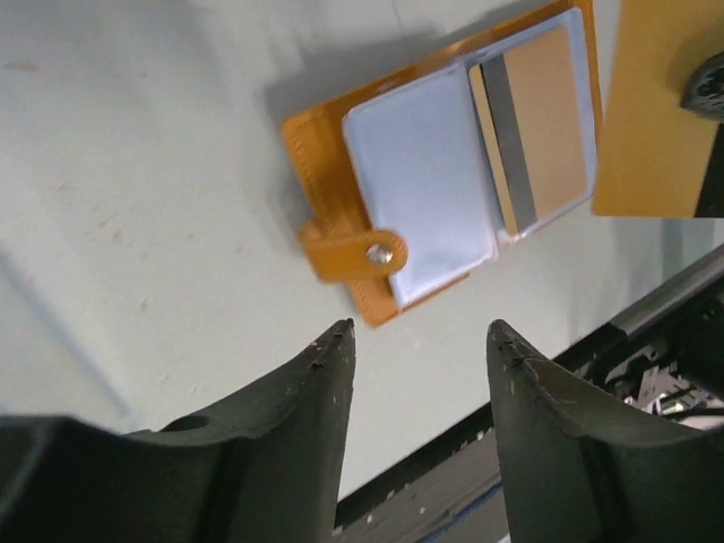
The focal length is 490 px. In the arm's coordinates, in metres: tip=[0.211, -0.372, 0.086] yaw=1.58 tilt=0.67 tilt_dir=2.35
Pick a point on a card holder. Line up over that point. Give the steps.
Card holder: at (389, 147)
Spot straight below the gripper: (348, 266)
Offset right in the image ≈ 0.023 m
Offset up in the image ≈ 0.044 m
Image right, in the arm's axes = (cos(yaw), sin(yaw)) = (cos(1.58), sin(1.58)) = (-0.009, 1.000)
Image up, in the arm's axes = (-sin(yaw), cos(yaw)) = (-1.000, -0.009)
Move = offset right · image right + offset up · image up = 0.023 · (-0.009, 1.000) + 0.044 · (-1.000, -0.009) = (-0.044, 0.023) m
New position = tip + move = (0.211, -0.372) + (-0.044, 0.023) = (0.167, -0.349) m
Length of the move = √((-0.044)² + 0.023²) = 0.050 m
Already lined up (within 0.02 m)? 0.050 ≥ 0.02, so no
